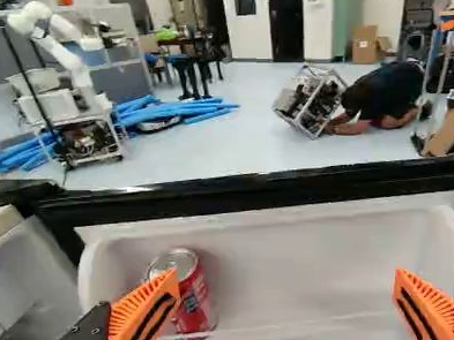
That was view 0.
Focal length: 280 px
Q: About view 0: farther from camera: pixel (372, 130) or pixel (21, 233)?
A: Pixel (372, 130)
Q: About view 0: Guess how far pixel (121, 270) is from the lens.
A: 0.32 m
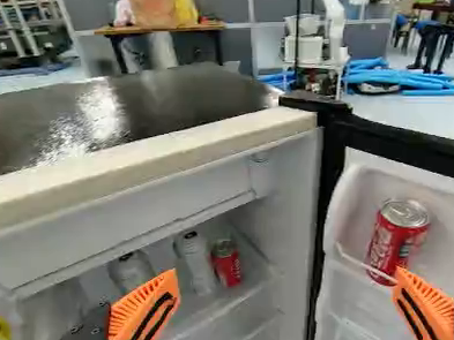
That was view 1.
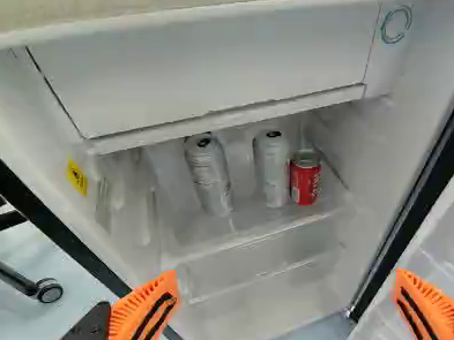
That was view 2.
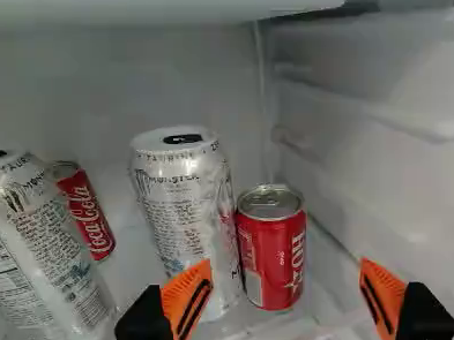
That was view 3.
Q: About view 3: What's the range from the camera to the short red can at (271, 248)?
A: 0.20 m
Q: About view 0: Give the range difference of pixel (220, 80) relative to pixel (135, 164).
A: 3.43 m
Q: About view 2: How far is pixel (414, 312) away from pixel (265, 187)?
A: 0.40 m
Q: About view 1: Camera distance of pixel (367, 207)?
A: 0.31 m
